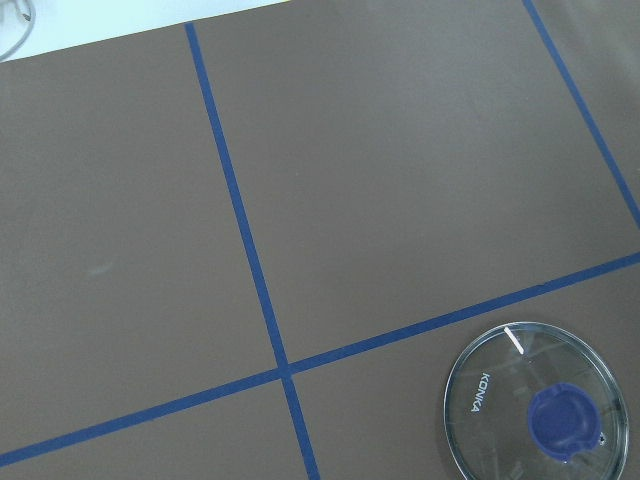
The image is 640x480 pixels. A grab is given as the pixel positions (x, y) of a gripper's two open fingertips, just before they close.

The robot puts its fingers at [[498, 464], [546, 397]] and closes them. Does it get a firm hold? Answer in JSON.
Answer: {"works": false, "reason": "finger_hits_object"}

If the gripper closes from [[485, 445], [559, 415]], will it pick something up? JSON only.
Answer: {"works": false, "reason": "finger_hits_object"}

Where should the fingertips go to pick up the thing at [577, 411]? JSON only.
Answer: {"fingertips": [[543, 468], [547, 371]]}

